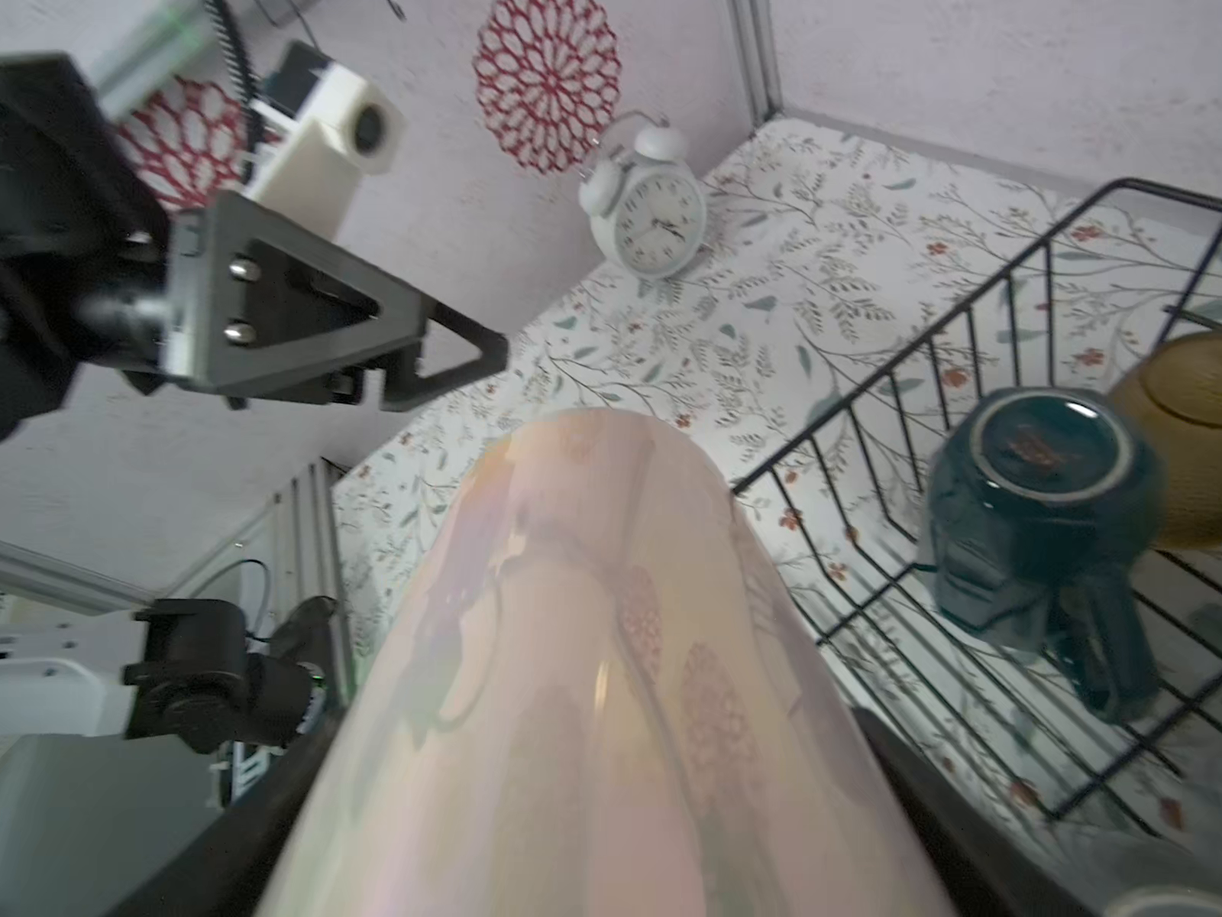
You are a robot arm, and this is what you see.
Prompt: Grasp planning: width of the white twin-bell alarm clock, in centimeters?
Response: 11.3 cm.

